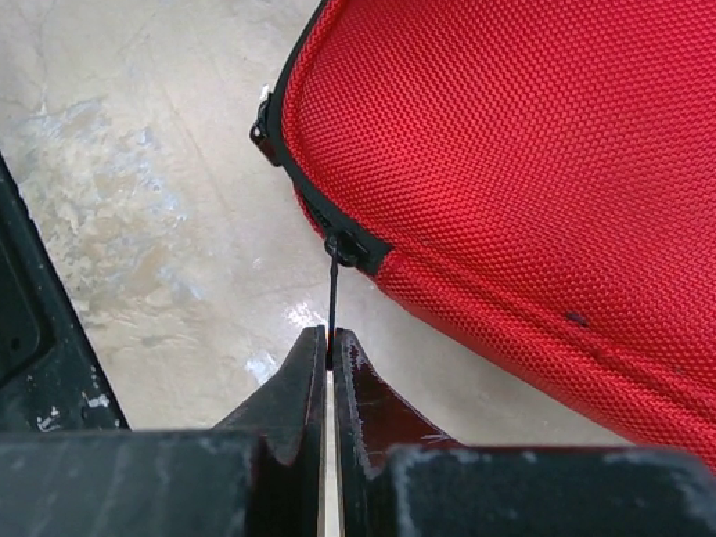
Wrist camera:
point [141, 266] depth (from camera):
0.263 m
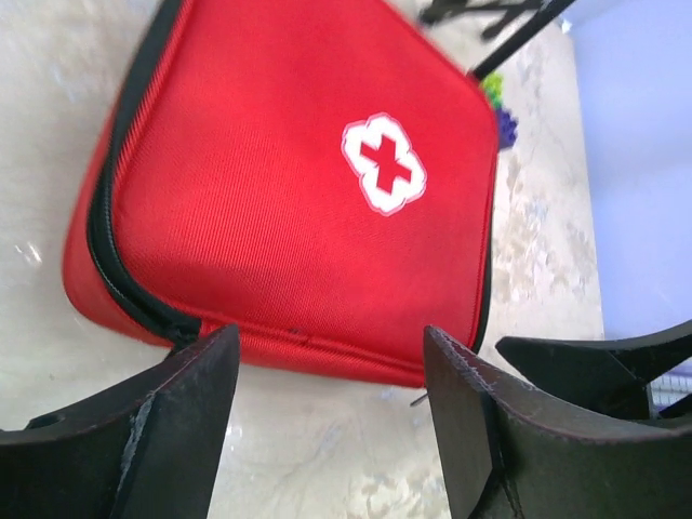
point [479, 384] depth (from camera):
0.091 m
